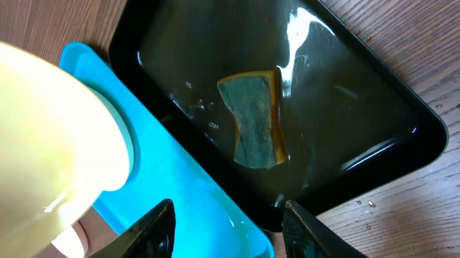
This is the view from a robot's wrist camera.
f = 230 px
Q1. Should you shift left or right to be lined up with the glossy black tray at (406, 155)?
A1. Right

Q2. If the end effector travels 10 cm straight along where it's pointed, does it stop short of the glossy black tray? Return a boolean.
A2. False

